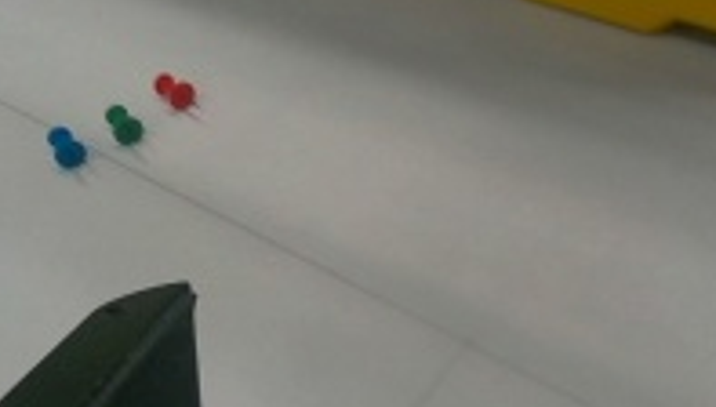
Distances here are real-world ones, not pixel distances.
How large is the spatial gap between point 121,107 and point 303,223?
76mm

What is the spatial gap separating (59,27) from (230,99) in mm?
89

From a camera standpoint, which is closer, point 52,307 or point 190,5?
point 52,307

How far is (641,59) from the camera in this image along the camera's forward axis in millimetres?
255

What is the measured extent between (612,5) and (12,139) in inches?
7.85

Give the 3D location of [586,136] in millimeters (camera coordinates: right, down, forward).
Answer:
(68, -19, 232)

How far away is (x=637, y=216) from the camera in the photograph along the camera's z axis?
0.207 m

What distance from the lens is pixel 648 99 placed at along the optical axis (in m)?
0.241

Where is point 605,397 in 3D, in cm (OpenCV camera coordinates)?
(5.5, 4.3, 17.0)

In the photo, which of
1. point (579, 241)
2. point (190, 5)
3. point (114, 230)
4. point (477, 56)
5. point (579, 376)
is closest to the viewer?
point (579, 376)

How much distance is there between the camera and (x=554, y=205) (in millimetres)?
214

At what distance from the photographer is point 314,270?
0.682 feet

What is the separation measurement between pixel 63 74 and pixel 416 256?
0.153 meters

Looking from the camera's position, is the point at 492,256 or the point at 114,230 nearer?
the point at 492,256

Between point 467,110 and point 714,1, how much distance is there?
0.265ft

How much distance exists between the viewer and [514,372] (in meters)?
0.178

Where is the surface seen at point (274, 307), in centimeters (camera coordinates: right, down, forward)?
(-2.1, 2.7, 20.0)

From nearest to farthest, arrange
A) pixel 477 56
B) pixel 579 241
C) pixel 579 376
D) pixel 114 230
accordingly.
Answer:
pixel 579 376
pixel 579 241
pixel 114 230
pixel 477 56

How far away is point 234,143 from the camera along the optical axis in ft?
0.818

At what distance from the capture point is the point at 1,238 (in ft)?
0.759

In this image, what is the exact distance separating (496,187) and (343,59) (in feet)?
0.264

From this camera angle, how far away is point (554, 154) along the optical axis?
0.750 feet

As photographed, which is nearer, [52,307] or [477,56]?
[52,307]
